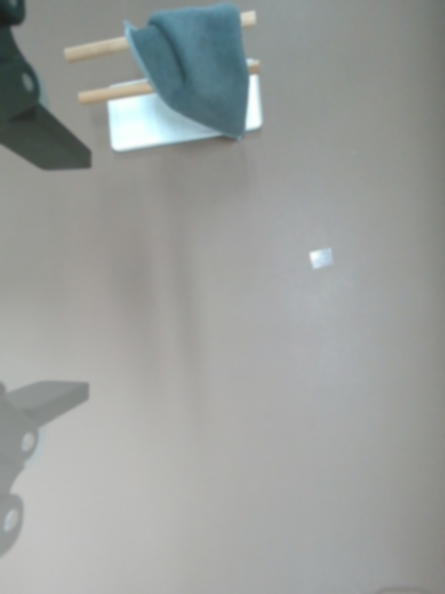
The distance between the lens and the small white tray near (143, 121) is 57.2 cm.
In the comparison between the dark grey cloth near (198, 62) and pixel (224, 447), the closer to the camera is the dark grey cloth near (198, 62).
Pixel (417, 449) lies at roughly 50.9 cm from the camera.
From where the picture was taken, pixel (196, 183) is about 56.1 cm away.
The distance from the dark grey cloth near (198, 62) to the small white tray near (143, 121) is 17.5 cm.
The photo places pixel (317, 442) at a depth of 52.8 cm.
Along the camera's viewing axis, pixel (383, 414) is 51.6 cm out.
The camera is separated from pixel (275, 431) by 53.7 cm.
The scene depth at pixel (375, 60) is 52.8 cm.
